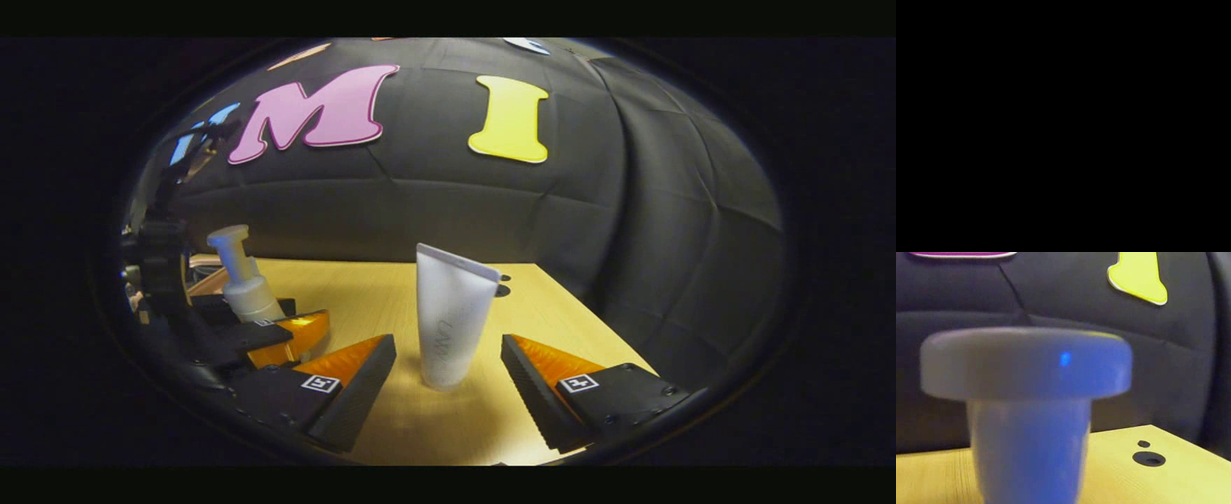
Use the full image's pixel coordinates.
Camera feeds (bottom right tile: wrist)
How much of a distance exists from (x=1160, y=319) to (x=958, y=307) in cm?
37.6

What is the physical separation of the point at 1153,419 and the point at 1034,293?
1.349 feet

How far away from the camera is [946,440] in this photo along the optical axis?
337 mm

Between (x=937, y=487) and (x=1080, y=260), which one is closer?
(x=937, y=487)

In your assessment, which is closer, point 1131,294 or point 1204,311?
point 1131,294

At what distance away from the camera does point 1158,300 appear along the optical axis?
44.8cm

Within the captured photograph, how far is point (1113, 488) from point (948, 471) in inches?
9.09

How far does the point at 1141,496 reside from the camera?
25.8cm

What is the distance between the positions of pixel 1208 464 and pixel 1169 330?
312mm

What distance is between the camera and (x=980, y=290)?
29.0 cm

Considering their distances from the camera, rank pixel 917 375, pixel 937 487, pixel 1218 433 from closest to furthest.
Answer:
pixel 937 487 → pixel 917 375 → pixel 1218 433

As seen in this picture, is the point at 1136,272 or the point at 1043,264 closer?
the point at 1043,264

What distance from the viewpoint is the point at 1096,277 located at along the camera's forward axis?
369mm

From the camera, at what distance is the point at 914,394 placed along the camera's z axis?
289 millimetres

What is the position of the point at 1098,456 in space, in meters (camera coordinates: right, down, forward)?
(0.058, 0.141, 0.370)

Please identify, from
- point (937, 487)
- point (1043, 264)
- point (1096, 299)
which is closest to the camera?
point (937, 487)

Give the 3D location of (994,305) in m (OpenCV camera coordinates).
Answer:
(-0.089, -0.114, 0.306)

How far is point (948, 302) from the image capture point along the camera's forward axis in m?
0.274

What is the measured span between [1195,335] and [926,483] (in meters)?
0.648

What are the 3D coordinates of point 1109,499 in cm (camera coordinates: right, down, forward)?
(5.8, 15.9, 25.0)

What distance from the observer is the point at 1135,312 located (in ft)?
1.391

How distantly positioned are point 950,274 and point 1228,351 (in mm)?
687

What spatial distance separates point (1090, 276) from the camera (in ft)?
1.190
